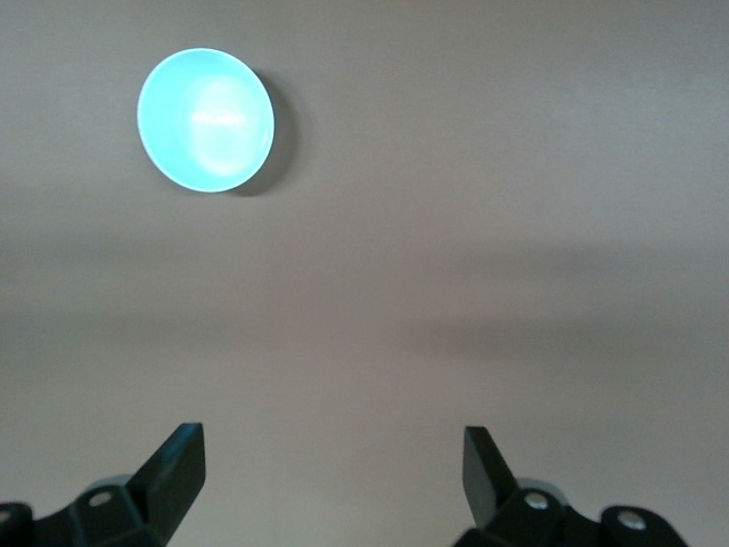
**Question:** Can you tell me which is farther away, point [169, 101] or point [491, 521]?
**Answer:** point [169, 101]

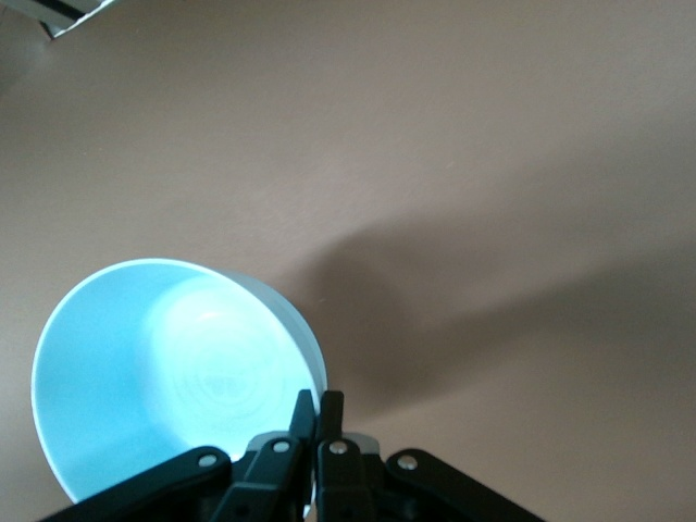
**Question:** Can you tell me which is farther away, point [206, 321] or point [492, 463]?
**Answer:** point [492, 463]

